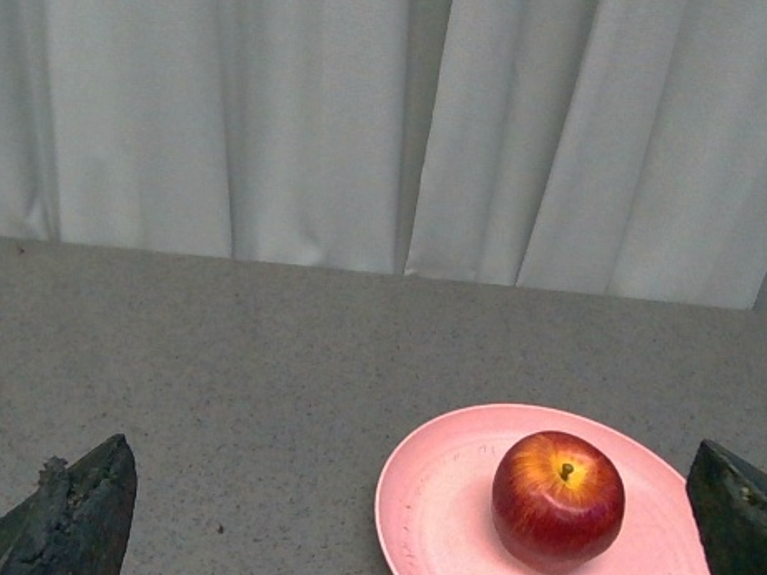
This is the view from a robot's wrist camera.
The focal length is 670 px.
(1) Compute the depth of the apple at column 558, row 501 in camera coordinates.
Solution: around 0.381 metres
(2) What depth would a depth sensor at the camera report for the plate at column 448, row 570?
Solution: around 0.413 metres
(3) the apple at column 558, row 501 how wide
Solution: around 0.078 metres
